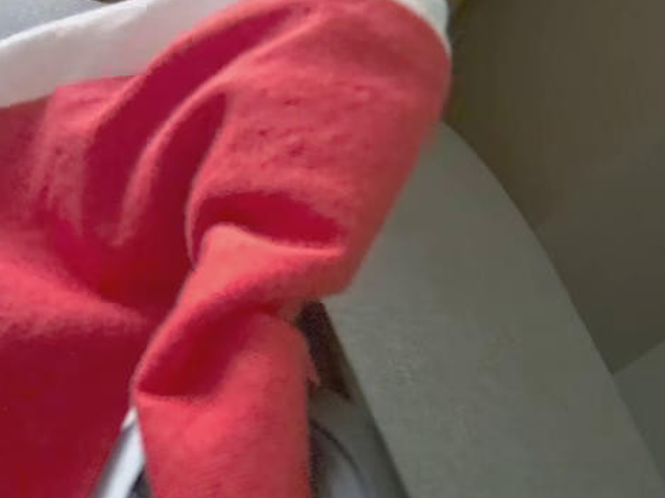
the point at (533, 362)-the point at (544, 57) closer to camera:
The point at (533, 362).
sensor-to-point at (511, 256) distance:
369 mm.
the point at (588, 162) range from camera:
368 mm.
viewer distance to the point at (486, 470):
271 mm.
